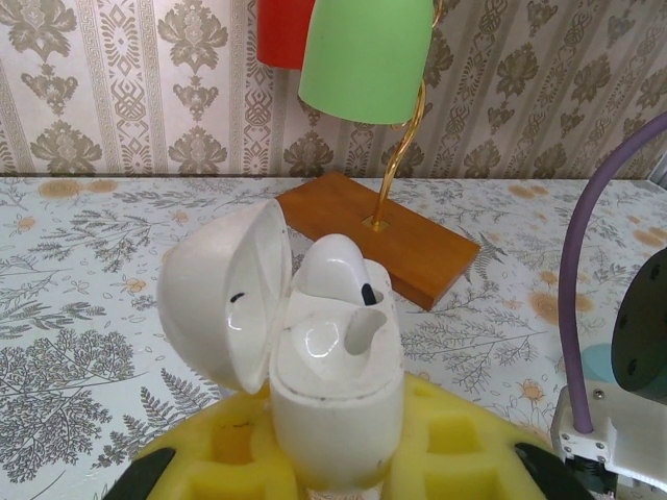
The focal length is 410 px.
Prompt: Work out how far the charging case at [331, 358] is from the camera's viewpoint. In cm, please. Number only.
Response: 6.1

Prompt: distance camera point [469, 329]
In cm, please. Number only.
Response: 37.1

Prompt: Camera-wise, point [315, 311] or point [364, 45], which is closer?
Response: point [315, 311]

